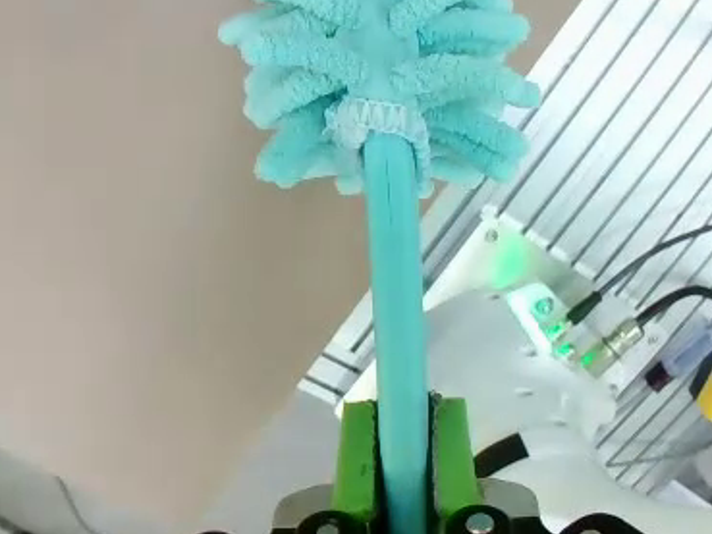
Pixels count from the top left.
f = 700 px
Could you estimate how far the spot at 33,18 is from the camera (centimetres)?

34.7 centimetres

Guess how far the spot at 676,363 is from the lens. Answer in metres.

0.653 metres

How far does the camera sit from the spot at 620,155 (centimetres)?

56.7 centimetres

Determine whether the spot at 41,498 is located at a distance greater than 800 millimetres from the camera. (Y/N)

Y

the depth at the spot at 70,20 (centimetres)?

35.0 centimetres

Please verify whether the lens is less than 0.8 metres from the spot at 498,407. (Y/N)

Y

